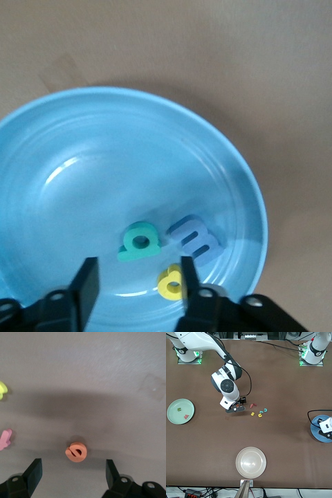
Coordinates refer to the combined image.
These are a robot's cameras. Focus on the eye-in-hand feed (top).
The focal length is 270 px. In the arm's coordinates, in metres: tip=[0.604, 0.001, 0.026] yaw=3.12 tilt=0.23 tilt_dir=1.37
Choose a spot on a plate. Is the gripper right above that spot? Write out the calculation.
Plate: pixel (71, 173)
Spot straight below the gripper: (142, 249)
Offset right in the image ~ -0.045 m
Offset up in the image ~ 0.054 m
Image right, in the arm's axes = (cos(yaw), sin(yaw)) = (cos(3.12), sin(3.12)) = (-1.000, 0.022)
Image up, in the arm's axes = (-sin(yaw), cos(yaw)) = (-0.022, -1.000)
Move = offset right * image right + offset up * image up = -0.045 * (-1.000, 0.022) + 0.054 * (-0.022, -1.000) = (0.044, -0.055) m
Target = tip + move = (0.604, 0.001) + (0.044, -0.055) = (0.648, -0.054) m
Distance to move = sqrt(0.044**2 + (-0.055)**2) = 0.070 m
Lined up (within 0.02 m)? 0.070 >= 0.02, so no
